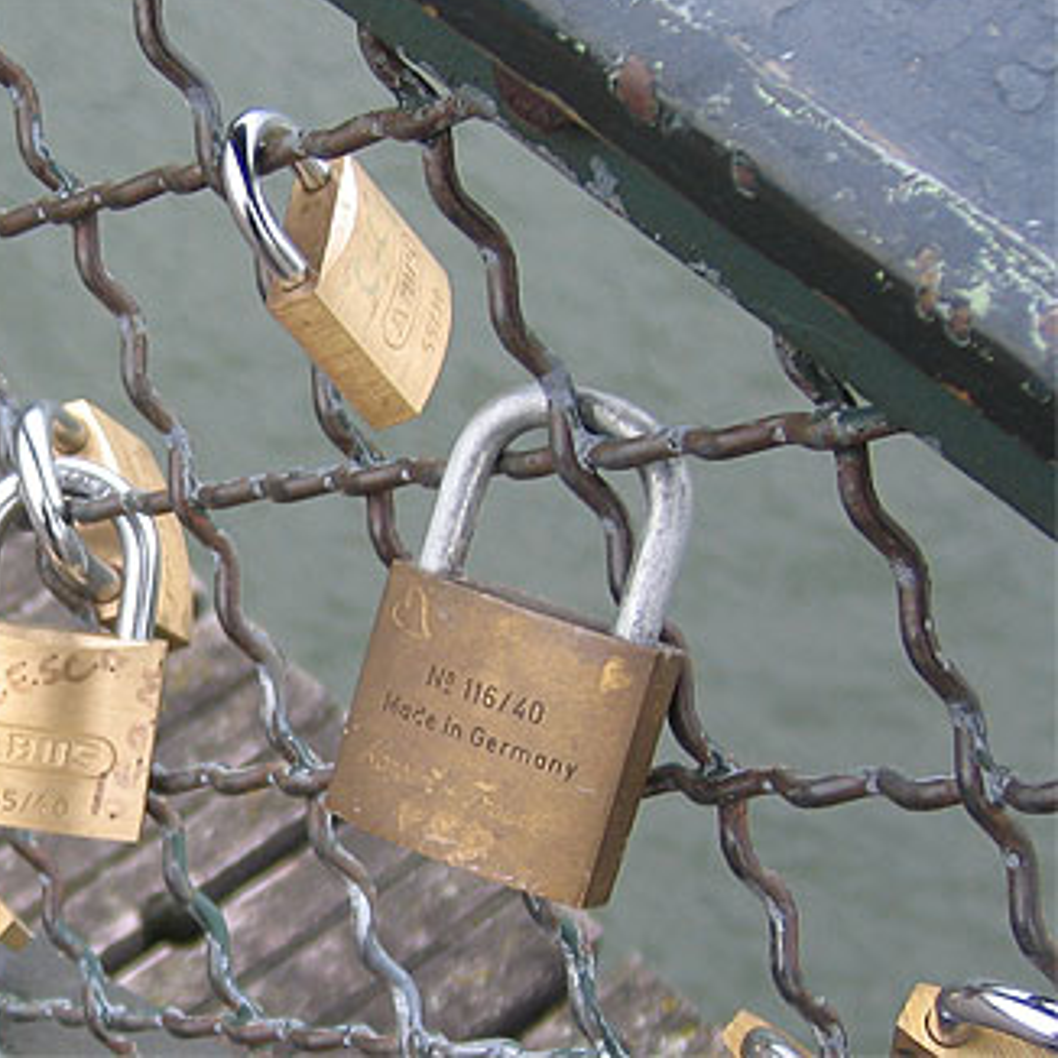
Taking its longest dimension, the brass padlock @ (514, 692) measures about 68mm.
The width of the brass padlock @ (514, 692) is 42mm.
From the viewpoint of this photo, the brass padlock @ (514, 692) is 477mm away.
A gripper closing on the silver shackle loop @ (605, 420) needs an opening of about 35mm.
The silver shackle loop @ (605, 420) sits 475mm from the camera.
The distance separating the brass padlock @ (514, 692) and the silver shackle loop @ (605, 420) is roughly 40mm.
